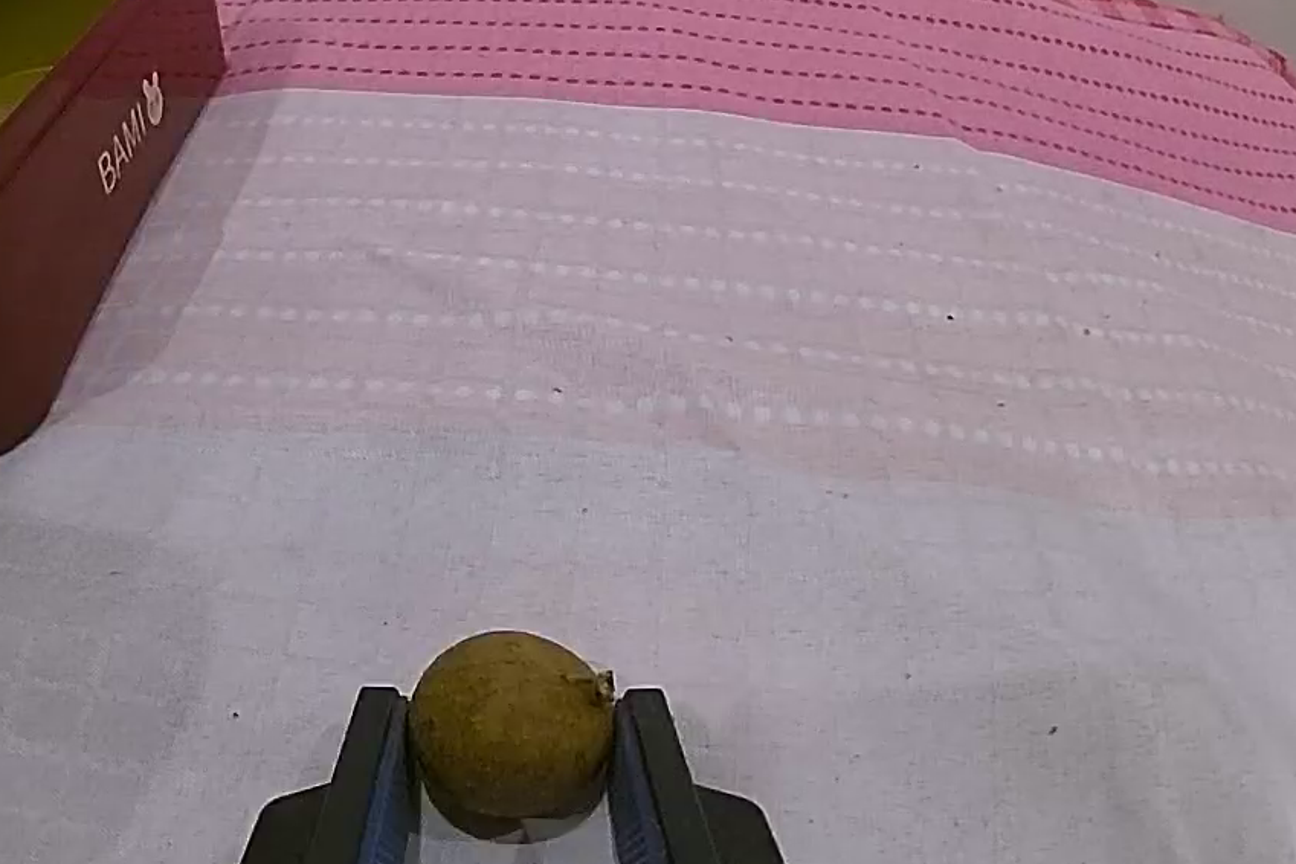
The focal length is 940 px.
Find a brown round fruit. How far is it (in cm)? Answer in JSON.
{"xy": [512, 725], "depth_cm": 11.0}
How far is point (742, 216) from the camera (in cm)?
20.9
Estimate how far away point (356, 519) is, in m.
0.154
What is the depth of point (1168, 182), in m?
0.240
